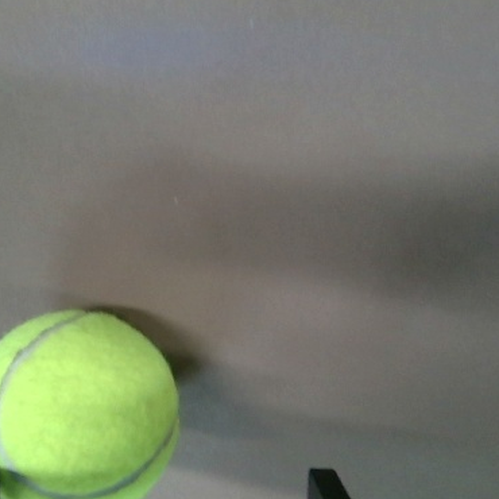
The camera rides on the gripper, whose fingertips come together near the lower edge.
To aim the arm at the yellow-green tennis ball at (72, 402), jog it 2.2 cm left and 3.2 cm up.
